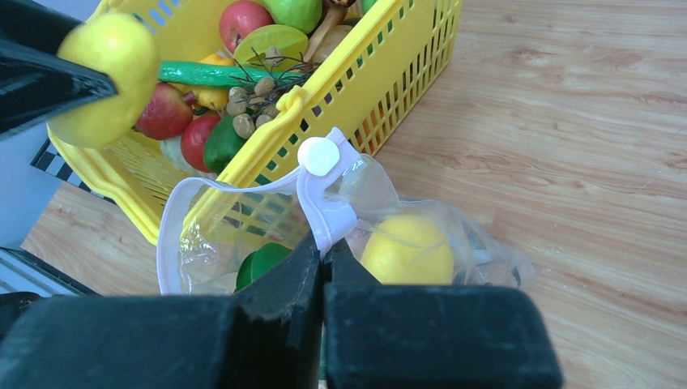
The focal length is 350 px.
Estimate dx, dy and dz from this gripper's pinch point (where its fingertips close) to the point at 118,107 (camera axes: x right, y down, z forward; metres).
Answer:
(-0.144, -0.076, 0.084)

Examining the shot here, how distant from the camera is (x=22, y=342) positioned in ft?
0.10

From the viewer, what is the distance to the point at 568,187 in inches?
16.36

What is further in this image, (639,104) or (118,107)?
(639,104)

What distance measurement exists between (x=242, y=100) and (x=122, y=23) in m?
0.17

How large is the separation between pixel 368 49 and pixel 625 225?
344 millimetres

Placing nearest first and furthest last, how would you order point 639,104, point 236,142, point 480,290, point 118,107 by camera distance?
1. point 480,290
2. point 118,107
3. point 236,142
4. point 639,104

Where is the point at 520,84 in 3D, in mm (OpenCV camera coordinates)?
(252, -151, 483)

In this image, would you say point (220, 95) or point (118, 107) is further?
point (220, 95)

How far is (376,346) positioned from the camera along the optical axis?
31mm

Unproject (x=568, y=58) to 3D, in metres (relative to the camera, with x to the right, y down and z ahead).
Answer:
(0.317, -0.186, 0.478)

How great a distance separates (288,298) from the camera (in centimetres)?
7.6

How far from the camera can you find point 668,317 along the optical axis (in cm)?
34.5

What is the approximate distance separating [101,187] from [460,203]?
0.39m

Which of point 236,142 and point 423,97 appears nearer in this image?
point 236,142

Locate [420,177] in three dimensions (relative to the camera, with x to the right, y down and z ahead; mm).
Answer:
(110, -21, 473)

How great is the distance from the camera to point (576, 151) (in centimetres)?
42.9

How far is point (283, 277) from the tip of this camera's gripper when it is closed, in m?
0.06

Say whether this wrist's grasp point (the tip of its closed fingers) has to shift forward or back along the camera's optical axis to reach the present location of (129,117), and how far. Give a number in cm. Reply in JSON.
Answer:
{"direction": "forward", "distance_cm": 9.6}

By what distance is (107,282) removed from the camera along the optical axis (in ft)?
1.82

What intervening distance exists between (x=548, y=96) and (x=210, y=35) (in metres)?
0.48

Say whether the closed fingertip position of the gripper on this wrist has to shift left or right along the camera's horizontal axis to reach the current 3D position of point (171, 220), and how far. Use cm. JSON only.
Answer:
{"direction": "left", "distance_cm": 9.7}

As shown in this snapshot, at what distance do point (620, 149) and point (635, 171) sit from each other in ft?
0.10

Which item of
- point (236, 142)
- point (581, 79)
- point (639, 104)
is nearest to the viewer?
point (236, 142)

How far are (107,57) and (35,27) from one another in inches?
2.57

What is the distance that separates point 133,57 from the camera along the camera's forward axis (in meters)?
0.22

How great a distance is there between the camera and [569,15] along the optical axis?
0.50 metres
